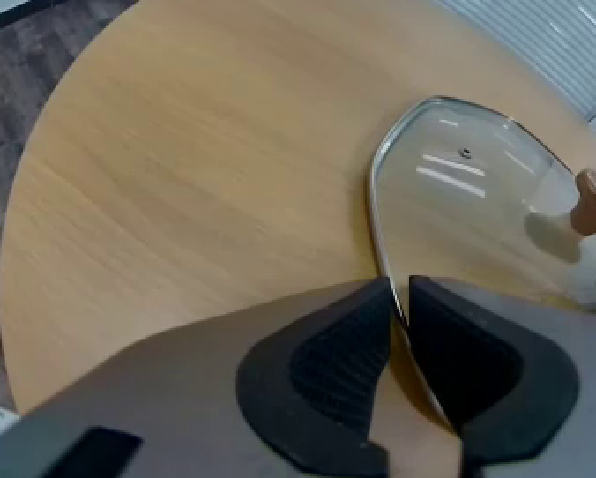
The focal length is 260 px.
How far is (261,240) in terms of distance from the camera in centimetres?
11.8

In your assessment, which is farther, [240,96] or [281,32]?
[281,32]

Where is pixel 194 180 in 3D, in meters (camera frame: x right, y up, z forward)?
(-0.047, 0.024, 0.121)

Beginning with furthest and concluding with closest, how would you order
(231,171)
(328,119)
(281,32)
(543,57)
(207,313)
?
(543,57) → (281,32) → (328,119) → (231,171) → (207,313)

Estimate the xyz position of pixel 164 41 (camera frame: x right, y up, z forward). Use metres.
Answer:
(-0.099, 0.119, 0.148)

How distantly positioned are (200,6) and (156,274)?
8.17 inches

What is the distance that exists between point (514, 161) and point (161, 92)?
271 millimetres

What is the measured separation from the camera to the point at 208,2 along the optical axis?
6.92 inches

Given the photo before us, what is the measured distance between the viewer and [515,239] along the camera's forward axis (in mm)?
137

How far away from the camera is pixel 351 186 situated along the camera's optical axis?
0.14m

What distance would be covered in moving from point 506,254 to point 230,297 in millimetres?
151

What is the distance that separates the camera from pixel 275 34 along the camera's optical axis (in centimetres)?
17.8

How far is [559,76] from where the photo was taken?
1.292 ft

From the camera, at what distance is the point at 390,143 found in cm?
15.4

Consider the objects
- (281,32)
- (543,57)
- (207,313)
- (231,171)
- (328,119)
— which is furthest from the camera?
(543,57)

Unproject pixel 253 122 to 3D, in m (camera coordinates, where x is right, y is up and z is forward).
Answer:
(-0.027, 0.061, 0.140)

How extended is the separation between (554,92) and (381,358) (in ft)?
2.30

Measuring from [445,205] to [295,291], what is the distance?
0.10 m

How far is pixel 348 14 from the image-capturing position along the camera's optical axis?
0.749 ft

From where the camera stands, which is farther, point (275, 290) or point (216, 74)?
point (216, 74)

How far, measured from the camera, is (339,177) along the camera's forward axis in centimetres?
13.8

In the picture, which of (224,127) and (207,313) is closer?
(207,313)

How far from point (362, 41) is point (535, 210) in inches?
8.96
